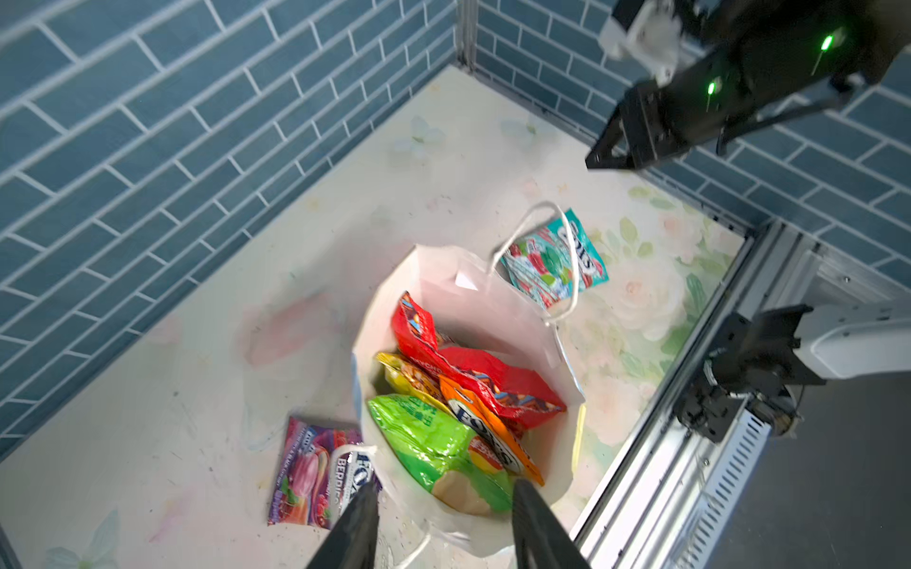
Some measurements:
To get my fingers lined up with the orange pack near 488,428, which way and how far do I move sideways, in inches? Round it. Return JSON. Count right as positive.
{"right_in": 2}
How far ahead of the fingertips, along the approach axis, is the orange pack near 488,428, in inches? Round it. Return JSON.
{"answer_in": 7}
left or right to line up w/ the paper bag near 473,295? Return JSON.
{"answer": "right"}
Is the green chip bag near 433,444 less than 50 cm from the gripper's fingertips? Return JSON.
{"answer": true}
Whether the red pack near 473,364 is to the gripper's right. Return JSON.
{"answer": true}
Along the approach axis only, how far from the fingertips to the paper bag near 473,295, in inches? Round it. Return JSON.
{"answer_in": 10}
